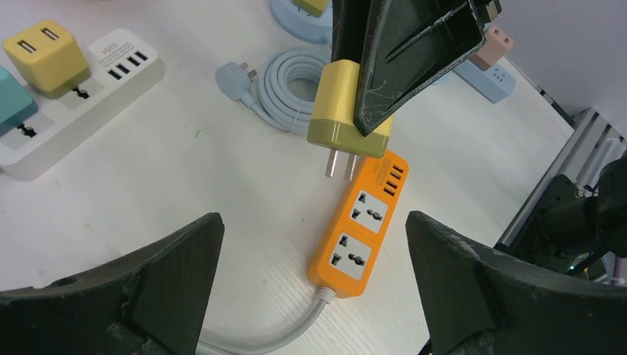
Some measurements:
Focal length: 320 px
Horizontal move in the image needed to bring the teal plug at (18, 105) to the socket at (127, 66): right.
The gripper backs away from the yellow plug at (42, 49) by moving to the right.
